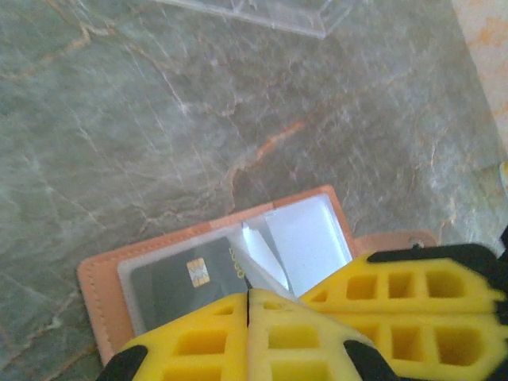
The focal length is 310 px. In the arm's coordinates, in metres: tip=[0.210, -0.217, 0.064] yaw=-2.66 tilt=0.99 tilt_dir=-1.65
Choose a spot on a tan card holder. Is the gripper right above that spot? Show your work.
Tan card holder: pixel (99, 279)
Spot straight below the gripper: (176, 305)
Offset right in the image ≈ -0.032 m
Offset up in the image ≈ 0.010 m
Image right, in the arm's axes = (cos(yaw), sin(yaw)) = (cos(-2.66), sin(-2.66)) = (-0.886, -0.463)
Image up, in the arm's axes = (-sin(yaw), cos(yaw)) = (0.463, -0.886)
Move = offset right · image right + offset up · image up = -0.032 · (-0.886, -0.463) + 0.010 · (0.463, -0.886) = (0.033, 0.006) m
Goal = tip + move = (0.210, -0.217) + (0.033, 0.006) = (0.243, -0.211) m
Length of the move = √(0.033² + 0.006²) = 0.034 m
Lined up (within 0.02 m)? 0.034 ≥ 0.02, so no
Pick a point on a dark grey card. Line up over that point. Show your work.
Dark grey card: pixel (178, 286)
Spot straight below the gripper: (176, 305)
Offset right in the image ≈ 0.001 m
Offset up in the image ≈ 0.008 m
Image right, in the arm's axes = (cos(yaw), sin(yaw)) = (cos(-2.66), sin(-2.66)) = (-0.886, -0.463)
Image up, in the arm's axes = (-sin(yaw), cos(yaw)) = (0.463, -0.886)
Move = offset right · image right + offset up · image up = 0.001 · (-0.886, -0.463) + 0.008 · (0.463, -0.886) = (0.003, -0.008) m
Goal = tip + move = (0.210, -0.217) + (0.003, -0.008) = (0.213, -0.225) m
Length of the move = √(0.003² + (-0.008)²) = 0.009 m
Lined up already (within 0.02 m)? 0.009 < 0.02, so yes
